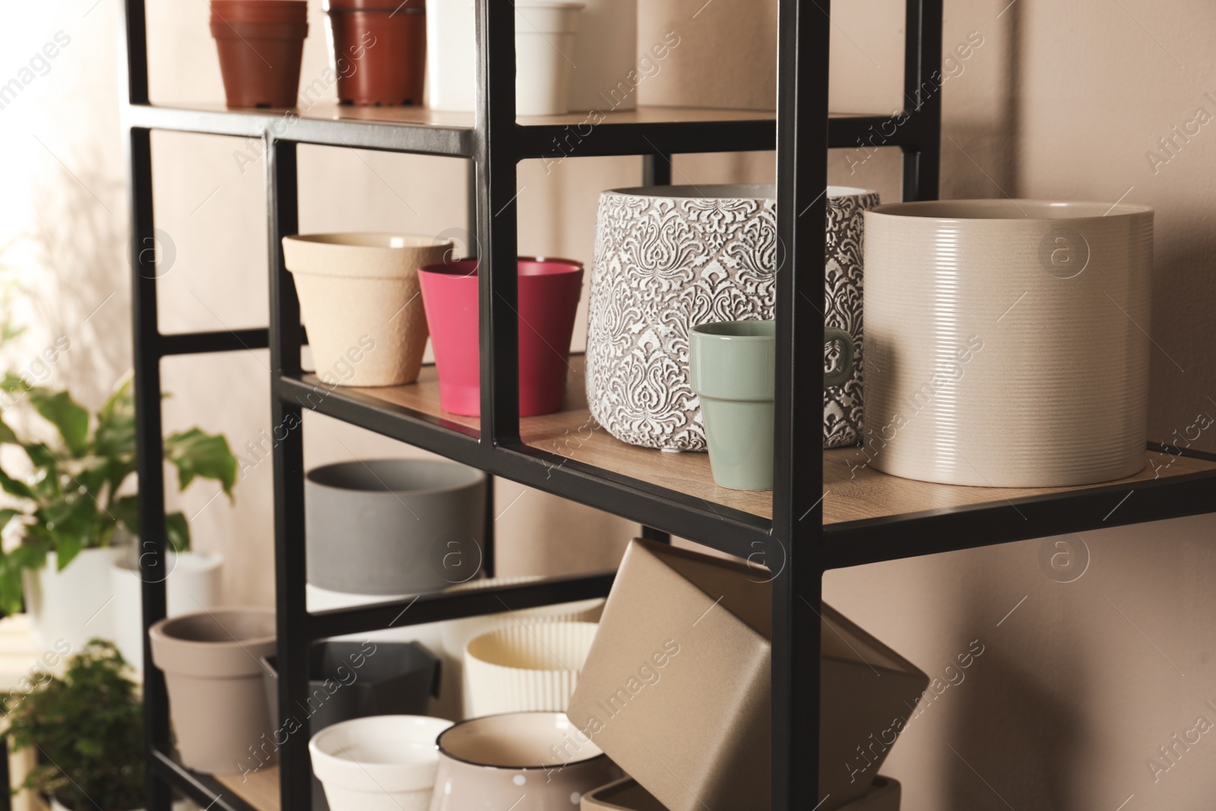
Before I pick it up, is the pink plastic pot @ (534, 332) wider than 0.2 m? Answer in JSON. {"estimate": false}
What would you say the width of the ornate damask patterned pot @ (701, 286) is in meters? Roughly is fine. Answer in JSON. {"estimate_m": 0.2}
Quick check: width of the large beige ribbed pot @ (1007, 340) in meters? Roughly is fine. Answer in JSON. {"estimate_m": 0.2}
